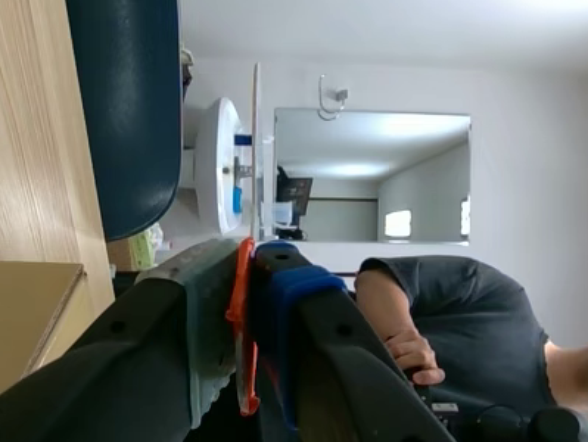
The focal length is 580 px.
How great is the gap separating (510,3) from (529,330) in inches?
53.38

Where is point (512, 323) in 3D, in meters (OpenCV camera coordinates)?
(0.427, 0.201, 1.111)

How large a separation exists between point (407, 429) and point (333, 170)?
3.06m

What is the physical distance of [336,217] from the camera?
9.965ft

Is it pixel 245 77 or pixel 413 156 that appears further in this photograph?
pixel 413 156

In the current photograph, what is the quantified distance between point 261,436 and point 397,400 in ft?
3.25

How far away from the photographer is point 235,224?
8.380 ft

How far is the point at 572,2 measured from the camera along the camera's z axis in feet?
6.48

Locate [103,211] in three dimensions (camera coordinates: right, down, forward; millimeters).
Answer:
(-192, -9, 586)

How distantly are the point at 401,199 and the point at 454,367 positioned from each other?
2.01 meters

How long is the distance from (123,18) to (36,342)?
433 mm

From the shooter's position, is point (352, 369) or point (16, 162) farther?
point (16, 162)

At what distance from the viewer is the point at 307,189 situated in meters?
3.00

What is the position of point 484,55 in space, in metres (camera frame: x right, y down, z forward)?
(0.824, -0.717, 2.510)

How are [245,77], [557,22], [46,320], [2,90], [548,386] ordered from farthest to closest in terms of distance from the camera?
[245,77]
[557,22]
[548,386]
[2,90]
[46,320]

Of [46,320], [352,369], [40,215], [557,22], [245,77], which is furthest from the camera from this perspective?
[245,77]

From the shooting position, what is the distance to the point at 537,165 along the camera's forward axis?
2.65 m

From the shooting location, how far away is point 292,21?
227.3cm

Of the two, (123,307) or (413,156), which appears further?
(413,156)

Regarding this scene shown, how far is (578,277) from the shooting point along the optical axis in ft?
8.59

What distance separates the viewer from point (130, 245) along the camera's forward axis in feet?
6.87

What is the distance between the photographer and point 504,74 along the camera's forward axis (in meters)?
2.66

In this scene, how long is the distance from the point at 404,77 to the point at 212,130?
955 millimetres
